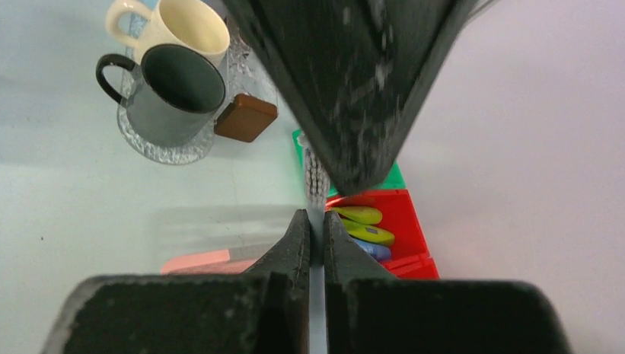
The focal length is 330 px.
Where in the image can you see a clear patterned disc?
(164, 153)

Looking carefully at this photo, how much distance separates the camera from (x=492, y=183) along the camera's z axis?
1.915 feet

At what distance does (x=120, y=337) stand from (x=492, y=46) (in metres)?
0.73

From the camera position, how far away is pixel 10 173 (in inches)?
11.87

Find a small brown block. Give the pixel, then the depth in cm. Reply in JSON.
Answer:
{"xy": [246, 116], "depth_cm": 43.1}

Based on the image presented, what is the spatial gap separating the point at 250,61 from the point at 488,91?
0.45 metres

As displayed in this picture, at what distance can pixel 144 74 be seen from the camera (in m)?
0.33

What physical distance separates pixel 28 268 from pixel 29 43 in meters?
0.24

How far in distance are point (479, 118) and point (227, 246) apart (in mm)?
513

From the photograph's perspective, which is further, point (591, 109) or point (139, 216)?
point (591, 109)

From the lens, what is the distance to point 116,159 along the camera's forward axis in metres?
0.36

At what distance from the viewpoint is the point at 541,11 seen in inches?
21.89

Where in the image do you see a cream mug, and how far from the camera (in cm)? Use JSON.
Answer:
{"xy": [183, 24], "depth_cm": 42.1}

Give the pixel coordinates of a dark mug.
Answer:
(173, 93)

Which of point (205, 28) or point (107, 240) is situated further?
point (205, 28)

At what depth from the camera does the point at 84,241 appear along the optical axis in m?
0.31

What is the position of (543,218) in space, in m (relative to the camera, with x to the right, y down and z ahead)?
(0.372, 0.067, 0.515)

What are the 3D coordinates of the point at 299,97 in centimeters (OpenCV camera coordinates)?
(-0.3, -1.6, 6.7)

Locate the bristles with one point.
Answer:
(317, 176)

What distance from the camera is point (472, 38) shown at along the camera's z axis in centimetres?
64.6

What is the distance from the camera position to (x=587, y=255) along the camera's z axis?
46.8cm

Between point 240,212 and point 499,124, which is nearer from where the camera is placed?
point 240,212
